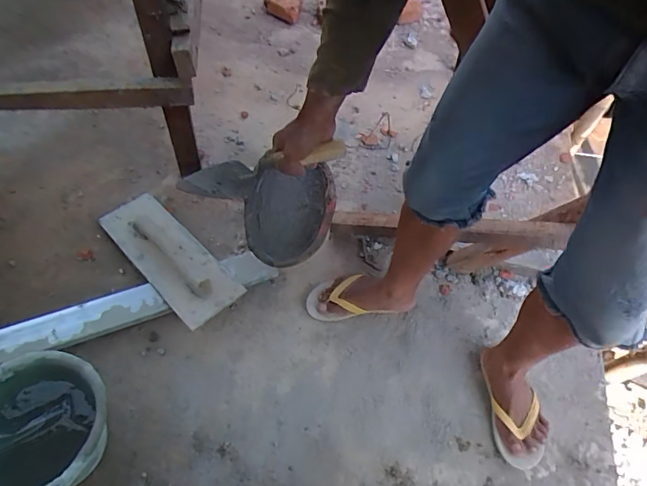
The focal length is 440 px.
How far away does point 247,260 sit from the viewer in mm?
1089

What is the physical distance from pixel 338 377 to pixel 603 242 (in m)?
0.603

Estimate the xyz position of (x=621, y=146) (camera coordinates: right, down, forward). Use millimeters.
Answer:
(359, -115, 531)

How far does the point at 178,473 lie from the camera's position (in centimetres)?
86.2

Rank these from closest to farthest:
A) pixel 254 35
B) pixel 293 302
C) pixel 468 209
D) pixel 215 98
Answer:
1. pixel 468 209
2. pixel 293 302
3. pixel 215 98
4. pixel 254 35

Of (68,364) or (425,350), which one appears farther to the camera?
(425,350)

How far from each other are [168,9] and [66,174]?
0.615 m

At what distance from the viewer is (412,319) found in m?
1.048

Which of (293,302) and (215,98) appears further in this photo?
(215,98)

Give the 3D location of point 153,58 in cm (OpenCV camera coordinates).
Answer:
(-34.7, -37.6, 89.9)

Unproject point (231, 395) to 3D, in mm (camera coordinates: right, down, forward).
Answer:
(-197, 326, 945)

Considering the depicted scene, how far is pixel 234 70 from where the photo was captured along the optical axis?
147.1cm

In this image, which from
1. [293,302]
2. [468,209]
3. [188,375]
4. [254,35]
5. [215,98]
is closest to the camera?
[468,209]

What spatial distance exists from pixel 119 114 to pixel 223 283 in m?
0.674

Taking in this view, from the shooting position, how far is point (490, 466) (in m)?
0.898

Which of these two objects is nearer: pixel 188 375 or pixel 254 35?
pixel 188 375

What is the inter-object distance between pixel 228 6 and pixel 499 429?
1.652 m

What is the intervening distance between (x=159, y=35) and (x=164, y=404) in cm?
75.2

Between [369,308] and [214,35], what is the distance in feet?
3.685

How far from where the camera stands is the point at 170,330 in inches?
40.26

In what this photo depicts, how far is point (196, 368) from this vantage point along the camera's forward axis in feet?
3.204

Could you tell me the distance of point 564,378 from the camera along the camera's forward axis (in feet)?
3.294

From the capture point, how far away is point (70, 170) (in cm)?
124.1
